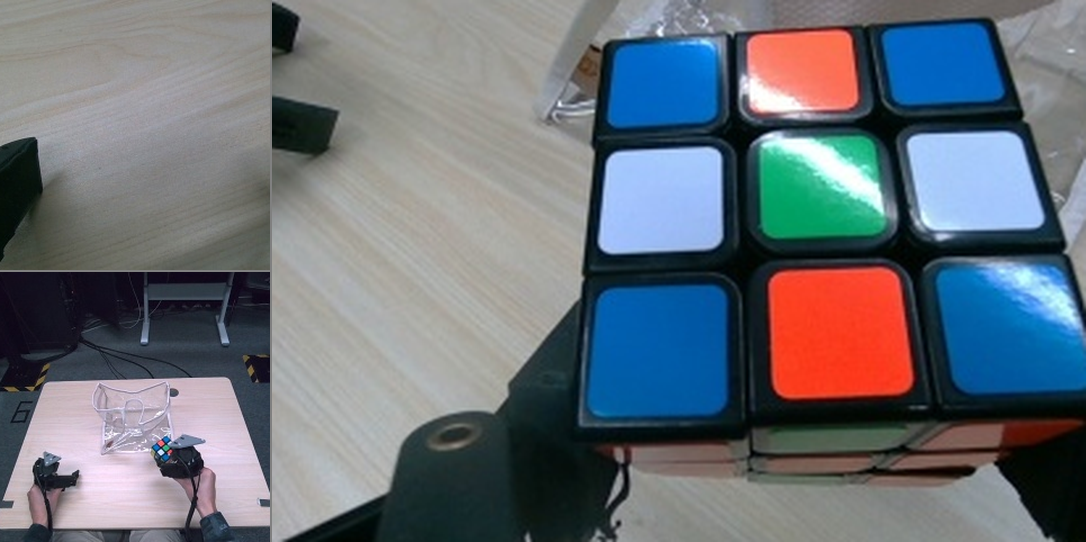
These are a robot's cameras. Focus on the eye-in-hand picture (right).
Operator: Please report the distance between the lens and the cube at 838,218. (Unit: inches)
Robot: Maybe 3 inches.
Operator: Across, is the cube at 838,218 bigger than 2 inches? (yes/no)
Robot: no
